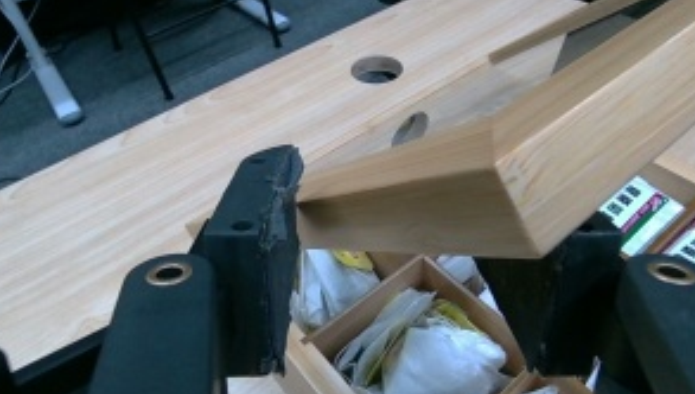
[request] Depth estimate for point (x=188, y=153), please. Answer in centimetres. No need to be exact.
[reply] Its depth is about 43cm.
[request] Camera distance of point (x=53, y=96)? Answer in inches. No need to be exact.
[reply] Roughly 65in.
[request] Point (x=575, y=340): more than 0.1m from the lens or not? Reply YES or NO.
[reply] NO
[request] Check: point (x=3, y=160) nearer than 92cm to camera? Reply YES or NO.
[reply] NO
